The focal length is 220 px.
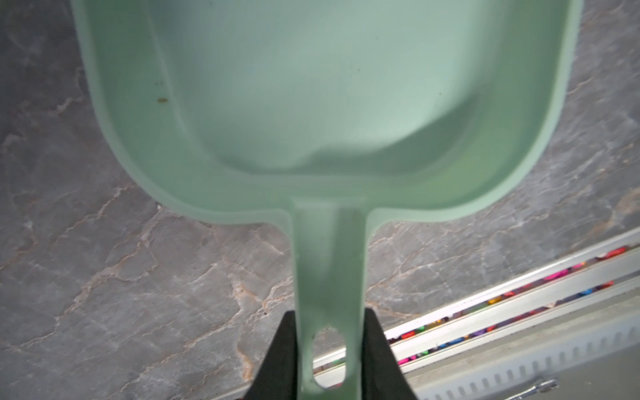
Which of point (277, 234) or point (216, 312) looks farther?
point (216, 312)

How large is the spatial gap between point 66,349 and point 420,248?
0.825 ft

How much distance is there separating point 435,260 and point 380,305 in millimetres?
47

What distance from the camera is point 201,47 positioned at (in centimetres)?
8.6

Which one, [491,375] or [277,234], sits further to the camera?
[491,375]

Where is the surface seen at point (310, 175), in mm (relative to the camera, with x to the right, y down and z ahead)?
(-6, -9, 102)

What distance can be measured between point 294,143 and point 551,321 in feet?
0.779

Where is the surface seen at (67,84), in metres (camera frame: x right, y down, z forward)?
(-0.104, -0.043, 0.091)

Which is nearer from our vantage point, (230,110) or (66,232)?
(230,110)

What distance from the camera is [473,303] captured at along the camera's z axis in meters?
0.164

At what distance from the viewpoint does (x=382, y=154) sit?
0.100m

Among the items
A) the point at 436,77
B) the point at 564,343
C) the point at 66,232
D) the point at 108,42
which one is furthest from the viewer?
the point at 564,343

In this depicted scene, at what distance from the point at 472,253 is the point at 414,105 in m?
0.098

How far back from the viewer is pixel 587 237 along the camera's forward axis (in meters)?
0.139

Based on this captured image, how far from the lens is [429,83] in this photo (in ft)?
0.301

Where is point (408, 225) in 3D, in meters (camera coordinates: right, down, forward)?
(0.048, 0.015, 0.128)

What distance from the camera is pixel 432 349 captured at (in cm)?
18.8

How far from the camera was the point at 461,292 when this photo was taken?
0.154m

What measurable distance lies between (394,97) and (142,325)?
0.664 feet

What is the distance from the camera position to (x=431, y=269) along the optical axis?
0.143 m

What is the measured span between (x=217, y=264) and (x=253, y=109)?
0.088 metres

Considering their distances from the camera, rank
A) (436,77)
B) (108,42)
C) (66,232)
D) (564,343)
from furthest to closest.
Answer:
(564,343)
(66,232)
(436,77)
(108,42)

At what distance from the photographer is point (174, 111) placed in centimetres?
9.0
